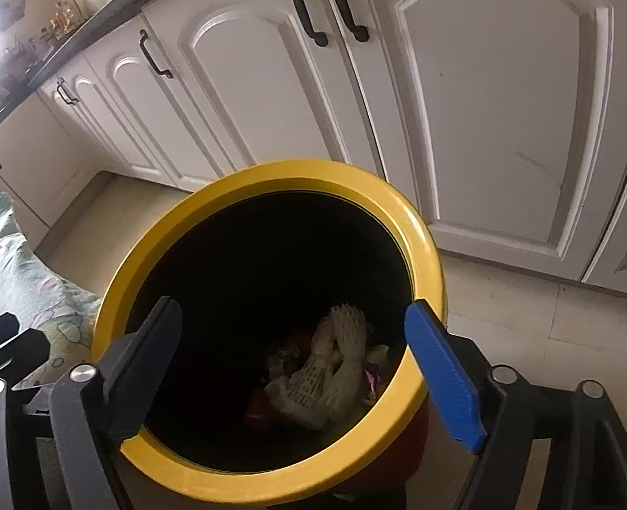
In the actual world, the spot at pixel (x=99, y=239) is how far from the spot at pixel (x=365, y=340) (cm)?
Close to 138.3 cm.
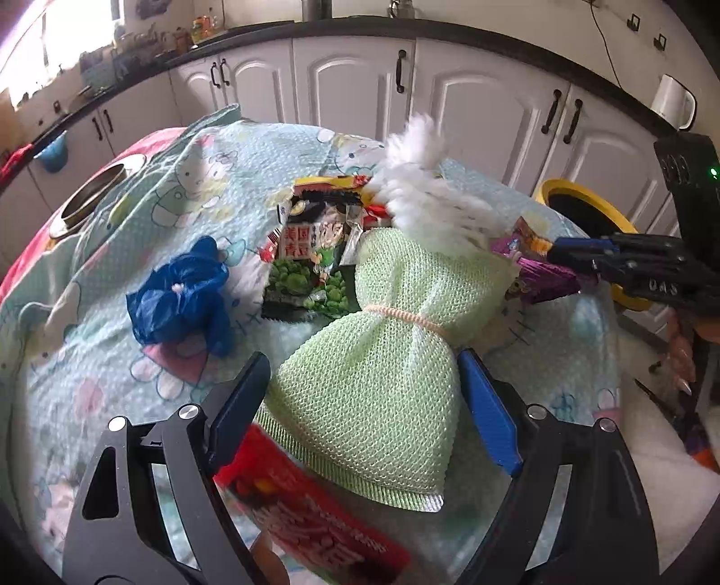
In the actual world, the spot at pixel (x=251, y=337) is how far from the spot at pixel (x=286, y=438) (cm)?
Close to 6.4 cm.
